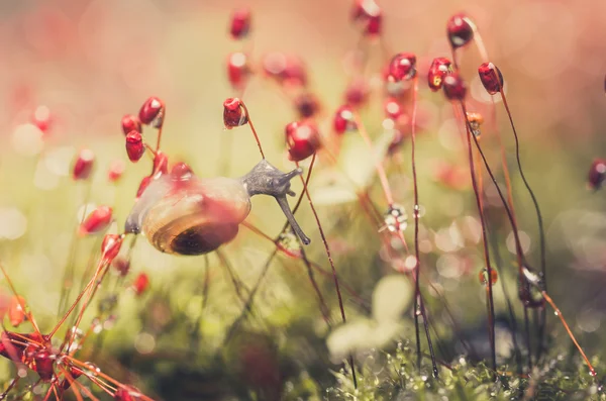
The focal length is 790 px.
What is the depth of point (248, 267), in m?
0.065
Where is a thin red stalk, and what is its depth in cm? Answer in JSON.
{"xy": [417, 237], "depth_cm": 4.9}
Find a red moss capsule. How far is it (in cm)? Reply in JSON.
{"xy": [301, 139], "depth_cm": 4.3}
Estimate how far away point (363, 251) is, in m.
0.063
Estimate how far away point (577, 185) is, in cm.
7.2
